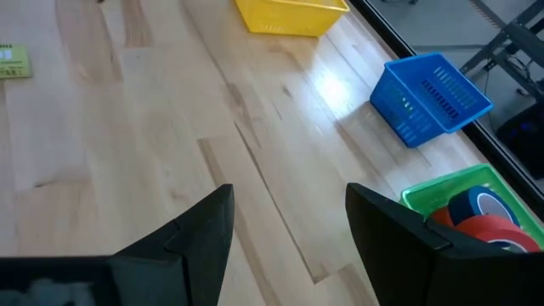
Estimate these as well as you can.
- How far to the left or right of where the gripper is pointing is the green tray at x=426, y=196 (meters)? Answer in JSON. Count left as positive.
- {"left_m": -0.140}
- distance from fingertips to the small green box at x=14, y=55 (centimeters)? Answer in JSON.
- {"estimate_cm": 26.7}
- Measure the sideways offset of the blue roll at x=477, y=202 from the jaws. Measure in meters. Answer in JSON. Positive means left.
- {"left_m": -0.189}
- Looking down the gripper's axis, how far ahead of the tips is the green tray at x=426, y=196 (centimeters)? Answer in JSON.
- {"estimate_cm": 13.8}
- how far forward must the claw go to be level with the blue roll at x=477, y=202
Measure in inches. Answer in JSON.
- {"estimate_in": 5.3}
